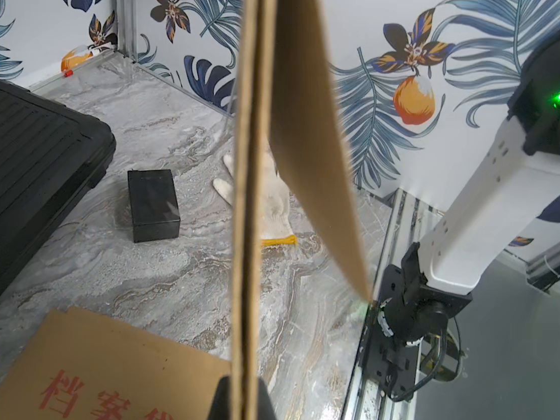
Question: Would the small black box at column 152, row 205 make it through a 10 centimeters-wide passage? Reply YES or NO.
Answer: YES

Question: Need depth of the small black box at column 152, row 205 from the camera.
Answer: Around 51.1 centimeters.

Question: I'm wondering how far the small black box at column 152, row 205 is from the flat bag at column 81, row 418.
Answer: Looks like 26.3 centimeters.

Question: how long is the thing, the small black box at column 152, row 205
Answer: It comes to about 10.9 centimeters.

